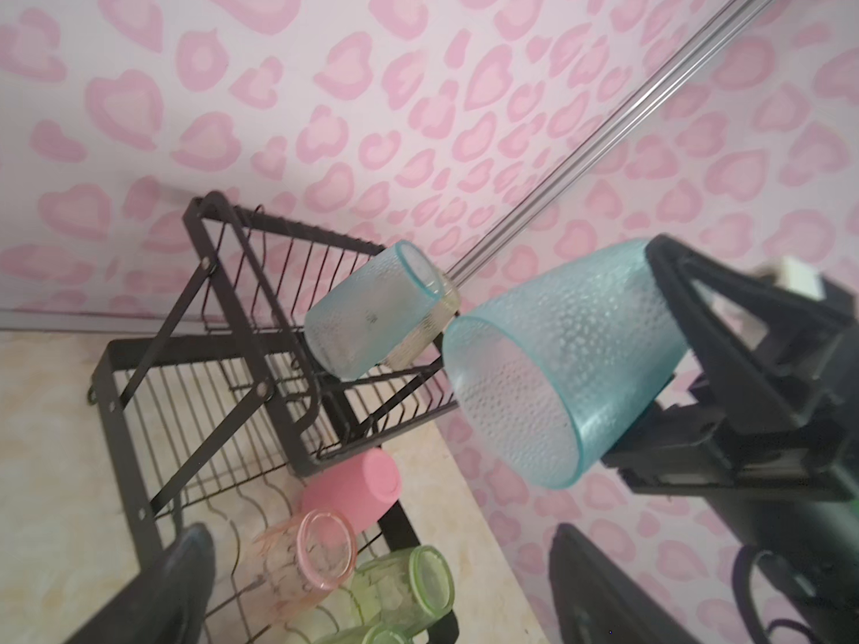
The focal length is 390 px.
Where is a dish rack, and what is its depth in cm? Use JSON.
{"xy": [205, 412], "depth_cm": 46.2}
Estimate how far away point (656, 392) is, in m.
0.17
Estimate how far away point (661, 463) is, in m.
0.18
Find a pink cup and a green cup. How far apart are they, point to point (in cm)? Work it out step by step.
Pink cup: pixel (355, 489), depth ≈ 41.3 cm
Green cup: pixel (402, 588), depth ≈ 40.0 cm
Offset in the image plane ≈ 10.2 cm
Depth offset = 41.3 − 40.0 = 1.3 cm
Total distance = √(offset in the image plane² + depth offset²) = √(10.2² + 1.3²) = 10.3 cm
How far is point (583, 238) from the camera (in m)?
0.70
